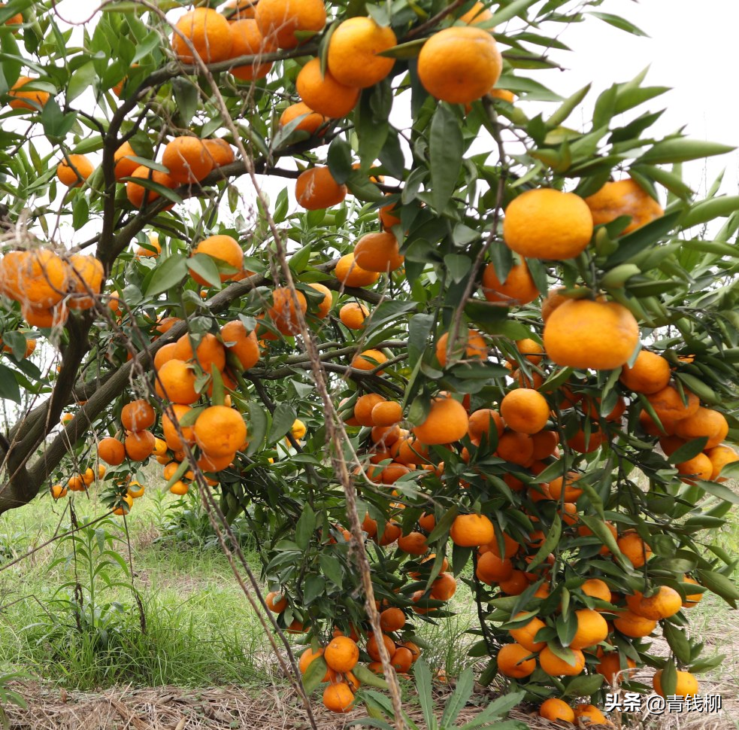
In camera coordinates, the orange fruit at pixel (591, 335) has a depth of 0.724 m.
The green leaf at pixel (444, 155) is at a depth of 0.778 m.
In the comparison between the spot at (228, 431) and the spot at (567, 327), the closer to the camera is the spot at (567, 327).
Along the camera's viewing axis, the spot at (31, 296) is 0.859 m out.
